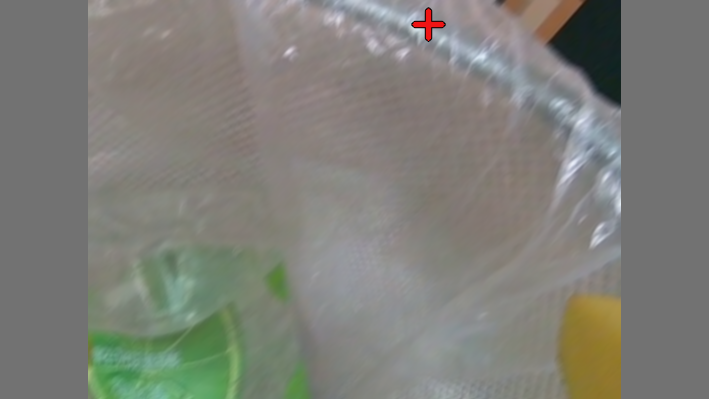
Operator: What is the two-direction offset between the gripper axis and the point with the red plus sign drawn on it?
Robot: right: 23 mm; up: 34 mm
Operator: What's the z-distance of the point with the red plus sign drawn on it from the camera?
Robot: about 124 mm
